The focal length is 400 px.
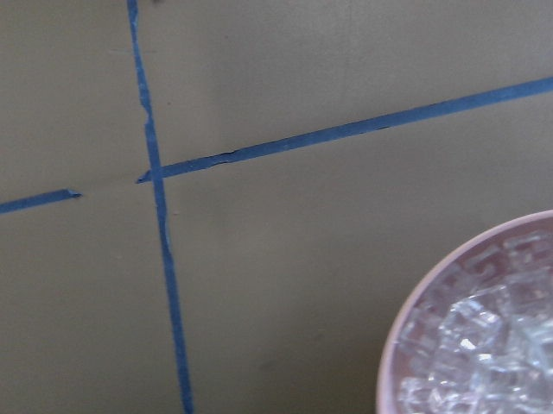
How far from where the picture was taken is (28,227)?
14.43 inches

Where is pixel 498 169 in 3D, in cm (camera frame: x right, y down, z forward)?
(16.2, -2.7, 29.2)

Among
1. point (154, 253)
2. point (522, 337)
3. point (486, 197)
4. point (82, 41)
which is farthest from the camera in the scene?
point (82, 41)

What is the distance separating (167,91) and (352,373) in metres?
0.277

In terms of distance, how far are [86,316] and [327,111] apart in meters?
0.271

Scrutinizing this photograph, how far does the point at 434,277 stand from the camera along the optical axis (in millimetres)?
206

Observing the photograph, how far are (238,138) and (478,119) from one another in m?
0.185

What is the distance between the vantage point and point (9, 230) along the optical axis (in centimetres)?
37.0

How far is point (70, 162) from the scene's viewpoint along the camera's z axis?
361 millimetres

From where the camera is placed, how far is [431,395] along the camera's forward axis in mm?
245

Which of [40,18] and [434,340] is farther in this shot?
[40,18]

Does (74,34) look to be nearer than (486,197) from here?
No

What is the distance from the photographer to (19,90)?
376 mm

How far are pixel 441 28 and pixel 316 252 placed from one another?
0.197m

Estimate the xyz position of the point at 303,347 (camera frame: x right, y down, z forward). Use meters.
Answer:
(0.020, 0.111, 0.313)

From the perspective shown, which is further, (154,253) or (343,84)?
(154,253)

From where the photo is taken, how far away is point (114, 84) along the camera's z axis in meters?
0.356

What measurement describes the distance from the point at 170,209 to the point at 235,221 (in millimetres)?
58

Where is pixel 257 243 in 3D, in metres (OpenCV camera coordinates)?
(-0.017, 0.031, 0.324)

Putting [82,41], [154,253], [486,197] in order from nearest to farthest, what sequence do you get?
[486,197] → [154,253] → [82,41]

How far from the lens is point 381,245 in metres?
0.305

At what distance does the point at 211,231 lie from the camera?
0.332 metres

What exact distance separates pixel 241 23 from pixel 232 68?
0.128ft
